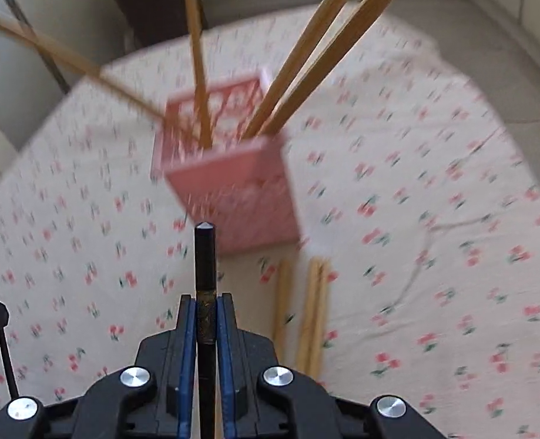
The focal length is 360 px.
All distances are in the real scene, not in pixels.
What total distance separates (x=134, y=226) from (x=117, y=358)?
12.5 cm

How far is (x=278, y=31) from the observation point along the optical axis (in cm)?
46.6

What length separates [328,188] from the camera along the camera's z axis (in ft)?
0.988

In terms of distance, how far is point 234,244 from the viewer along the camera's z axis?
28.0 cm

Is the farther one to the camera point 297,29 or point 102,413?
point 297,29

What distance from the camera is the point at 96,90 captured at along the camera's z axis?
19.50 inches

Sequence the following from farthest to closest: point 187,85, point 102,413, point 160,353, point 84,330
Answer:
point 187,85, point 84,330, point 160,353, point 102,413

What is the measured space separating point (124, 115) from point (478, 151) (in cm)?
41.1

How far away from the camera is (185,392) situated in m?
0.072

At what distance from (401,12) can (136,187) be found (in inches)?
41.71

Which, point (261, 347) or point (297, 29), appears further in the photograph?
point (297, 29)

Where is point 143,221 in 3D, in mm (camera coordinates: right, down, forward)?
(-116, 2, 319)

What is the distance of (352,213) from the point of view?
28.3 centimetres

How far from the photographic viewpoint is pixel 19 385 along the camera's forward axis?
23.6 cm

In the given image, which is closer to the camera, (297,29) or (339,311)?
(339,311)

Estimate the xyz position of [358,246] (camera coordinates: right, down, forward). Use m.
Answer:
(0.067, 0.020, 0.266)

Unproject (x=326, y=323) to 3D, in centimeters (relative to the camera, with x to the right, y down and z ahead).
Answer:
(4.0, 6.9, 23.6)

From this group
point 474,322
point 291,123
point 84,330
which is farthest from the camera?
point 291,123

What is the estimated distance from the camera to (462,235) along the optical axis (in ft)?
0.828

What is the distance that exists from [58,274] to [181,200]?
0.541 feet

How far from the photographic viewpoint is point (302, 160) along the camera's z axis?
1.065ft

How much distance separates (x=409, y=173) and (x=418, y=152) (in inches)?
1.06

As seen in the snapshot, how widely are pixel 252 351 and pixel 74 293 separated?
10.20 inches
